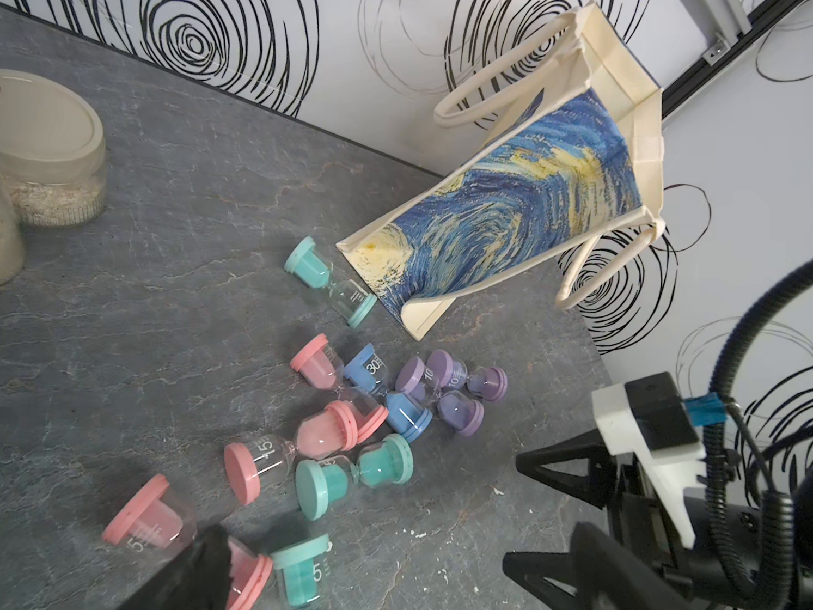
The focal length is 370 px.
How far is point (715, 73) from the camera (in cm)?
65.0
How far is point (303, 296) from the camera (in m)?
0.409
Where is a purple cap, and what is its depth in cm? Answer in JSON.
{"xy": [408, 380], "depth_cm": 39.9}
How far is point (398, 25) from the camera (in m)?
0.508
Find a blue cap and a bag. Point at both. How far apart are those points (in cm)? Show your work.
Blue cap: at (356, 373), depth ≈ 36.9 cm
Bag: at (563, 176), depth ≈ 34.5 cm
Offset in the image plane ≈ 26.6 cm
Depth offset = 36.9 - 34.5 = 2.4 cm
Straight-line distance = √(offset in the image plane² + depth offset²) = √(26.6² + 2.4²) = 26.7 cm
